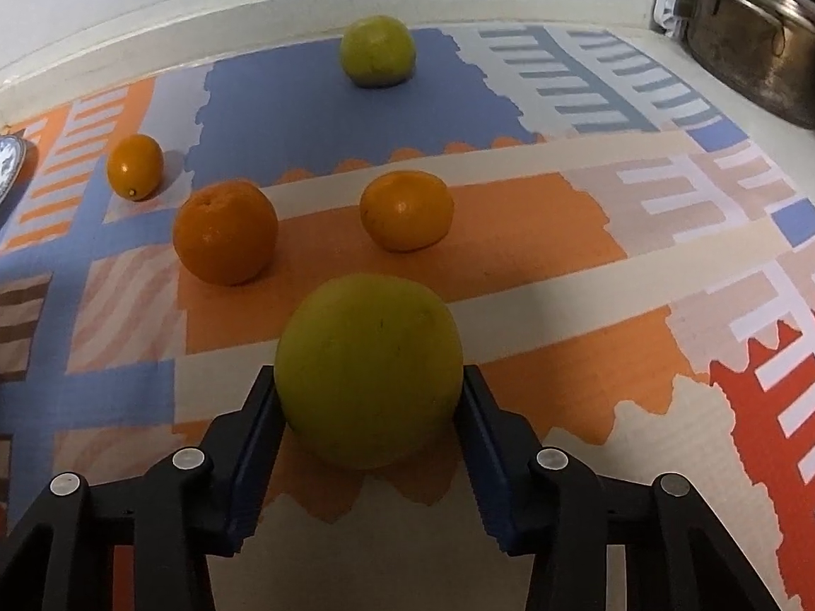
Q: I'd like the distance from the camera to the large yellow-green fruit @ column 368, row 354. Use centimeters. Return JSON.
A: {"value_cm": 8.8}
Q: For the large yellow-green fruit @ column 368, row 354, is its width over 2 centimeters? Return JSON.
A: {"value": true}
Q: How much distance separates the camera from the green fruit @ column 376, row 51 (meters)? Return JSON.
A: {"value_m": 0.241}
